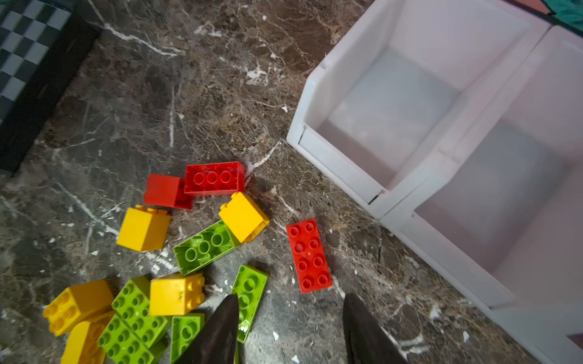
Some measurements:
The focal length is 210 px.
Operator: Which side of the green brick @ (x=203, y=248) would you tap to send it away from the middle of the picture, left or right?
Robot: right
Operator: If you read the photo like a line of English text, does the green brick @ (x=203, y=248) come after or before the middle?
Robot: before
